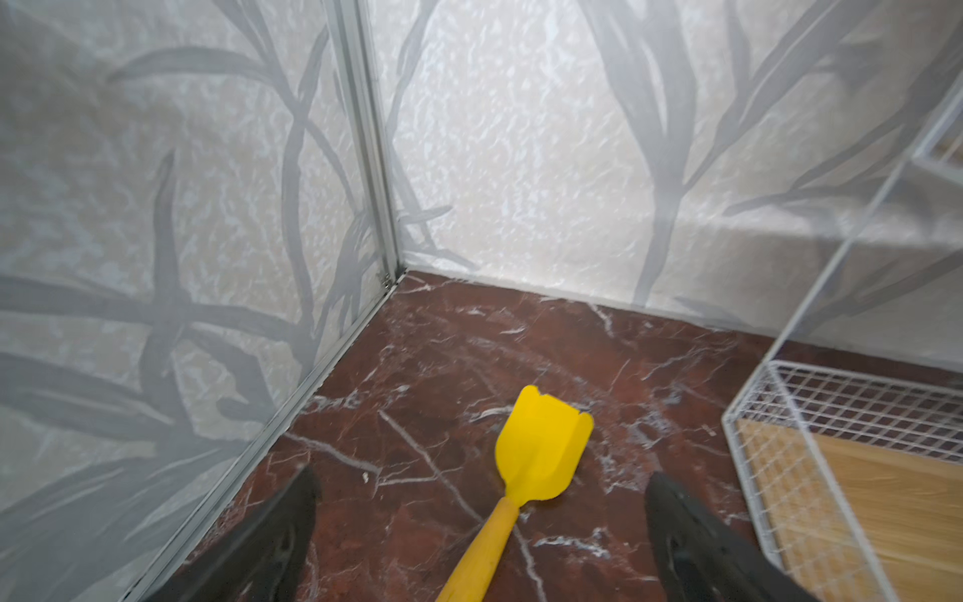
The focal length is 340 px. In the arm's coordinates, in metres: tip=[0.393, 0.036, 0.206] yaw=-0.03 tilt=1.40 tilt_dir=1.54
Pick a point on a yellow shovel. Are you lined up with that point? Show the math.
Yellow shovel: at (542, 448)
Going straight down, the gripper lands: below the image
Error right in the image ≈ 0.058 m
Error up in the image ≈ 0.122 m
Image right, in the arm's axes = (cos(yaw), sin(yaw)) = (cos(-0.03), sin(-0.03)) = (1.000, -0.030)
Image up, in the arm's axes = (-sin(yaw), cos(yaw)) = (0.030, 1.000)
Move = error right × image right + error up × image up = 0.058 × (1.000, -0.030) + 0.122 × (0.030, 1.000) = (0.062, 0.120) m
Target = tip + move = (0.393, 0.036) + (0.062, 0.120) = (0.455, 0.156) m
Length of the move = √(0.062² + 0.120²) = 0.135 m
Lined up (within 0.02 m)? 0.135 ≥ 0.02, so no
